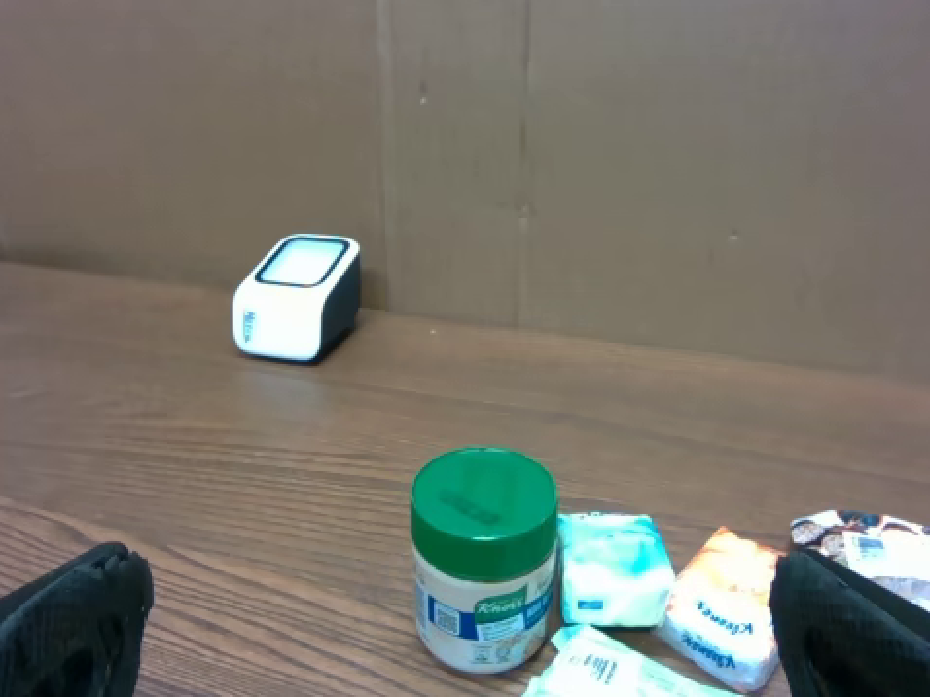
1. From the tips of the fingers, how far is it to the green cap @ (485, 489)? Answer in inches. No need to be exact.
I'd put it at 7 in.
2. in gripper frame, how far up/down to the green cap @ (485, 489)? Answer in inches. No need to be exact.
Move the gripper 4 in down.
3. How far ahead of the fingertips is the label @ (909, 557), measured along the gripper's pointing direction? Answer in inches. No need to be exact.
Close to 6 in.
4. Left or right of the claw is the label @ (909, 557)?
Confirmed: right.
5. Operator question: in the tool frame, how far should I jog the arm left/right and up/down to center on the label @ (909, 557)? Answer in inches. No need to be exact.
Move 8 in right and 6 in down.
